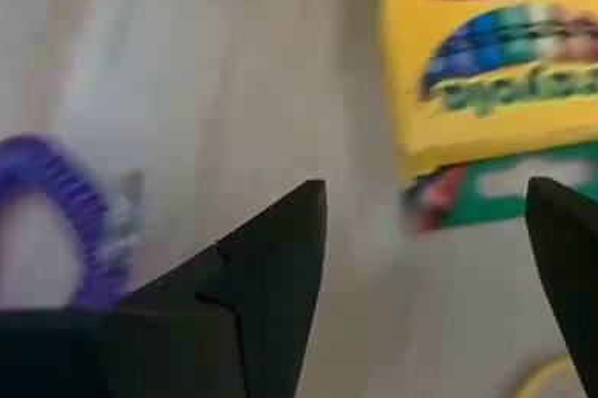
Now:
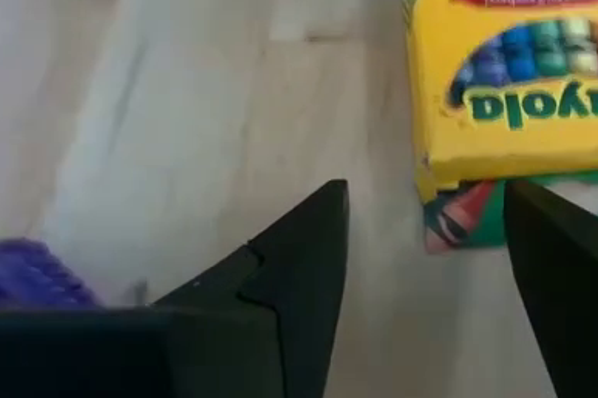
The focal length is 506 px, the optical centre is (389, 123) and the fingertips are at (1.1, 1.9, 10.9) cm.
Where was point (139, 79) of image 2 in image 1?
[135, 4]
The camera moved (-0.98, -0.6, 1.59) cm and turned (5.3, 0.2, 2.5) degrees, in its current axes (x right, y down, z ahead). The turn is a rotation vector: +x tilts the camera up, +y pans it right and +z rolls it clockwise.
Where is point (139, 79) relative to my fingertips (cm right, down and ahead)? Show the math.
In image 1: (135, 4)
Lens distortion: small
With the camera's turn undone = (135, 4) rotated by (-5.3, -0.2, -2.5) degrees = (133, 63)
Disparity in y = 63 - 79 = -16 px
Pixels from centre = 63 - 123 = -60 px
Depth = (focal length × move down - pixels from centre × move ahead) / disparity = (506 × (-0.6) - (-60) × 1.59) / (-16) = (-303.6 - (-95.4)) / (-16) = -208.2 / (-16) = 13.0 cm
Right of the camera = (x - centre x) × depth / focal length = (139 - 389) × 13.0 / 506 = -6.4 cm
Down from the camera = (y - centre y) × depth / focal length = (79 - 123) × 13.0 / 506 = -1.1 cm
From the fingertips = (right, down, depth) - fingertips = (-6.4, -1.1, 13.0) - (1.1, 1.9, 10.9) = (-7.5, -3.0, 2.1) cm
Between the fingers? no
